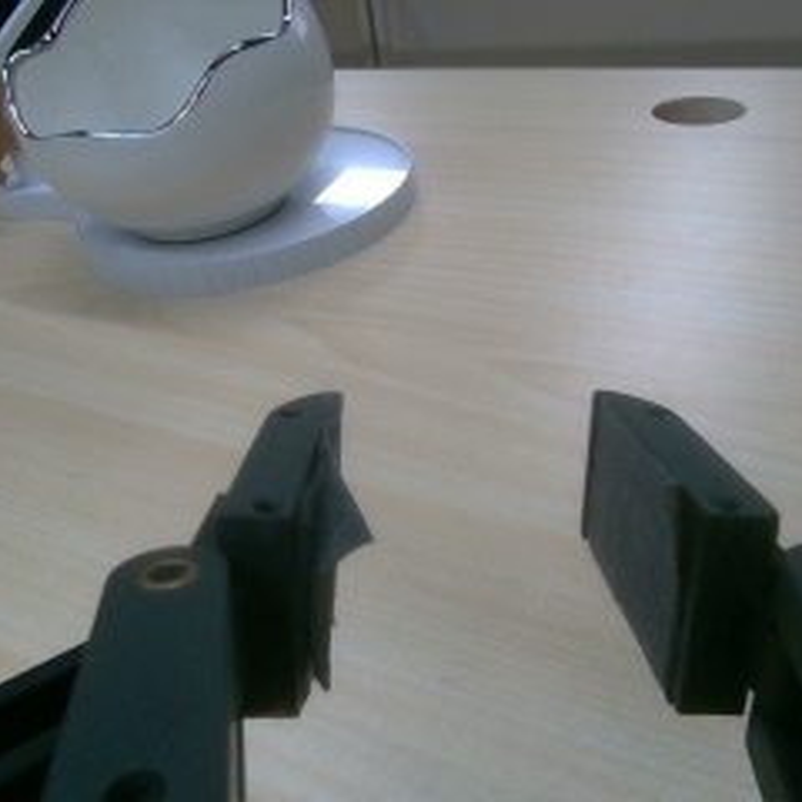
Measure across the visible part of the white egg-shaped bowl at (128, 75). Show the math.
Actual span ≈ 12.6 cm
Edges: (11, 120), (329, 120)
Span in the image = 329 - 11 = 318 px
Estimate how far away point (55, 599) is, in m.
0.188
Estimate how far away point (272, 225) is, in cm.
31.9
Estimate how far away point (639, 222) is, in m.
0.311
